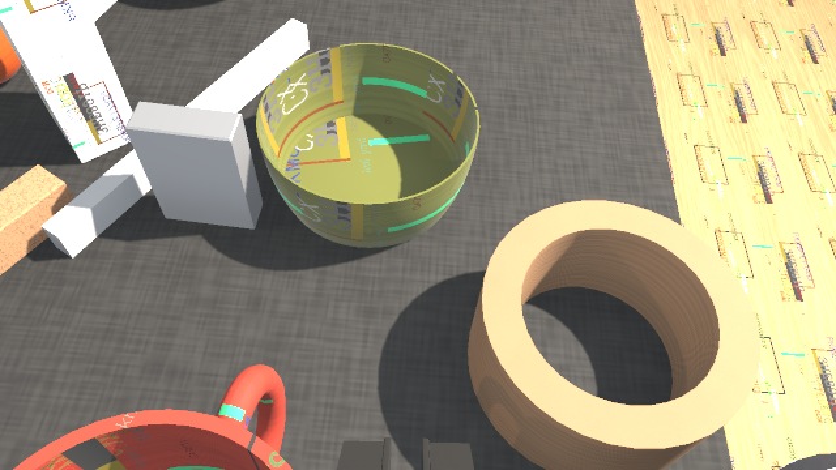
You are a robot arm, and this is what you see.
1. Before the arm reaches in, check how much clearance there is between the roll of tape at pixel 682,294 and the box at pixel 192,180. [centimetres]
11.5
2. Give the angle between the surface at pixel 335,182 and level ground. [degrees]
0
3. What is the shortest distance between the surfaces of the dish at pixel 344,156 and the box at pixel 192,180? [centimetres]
0.5
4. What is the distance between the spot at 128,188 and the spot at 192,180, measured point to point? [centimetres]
4.6
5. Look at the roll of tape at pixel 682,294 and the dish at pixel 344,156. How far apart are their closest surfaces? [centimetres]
3.7
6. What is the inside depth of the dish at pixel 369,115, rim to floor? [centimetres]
4.3
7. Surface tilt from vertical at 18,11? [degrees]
0
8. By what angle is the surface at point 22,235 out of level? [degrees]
90
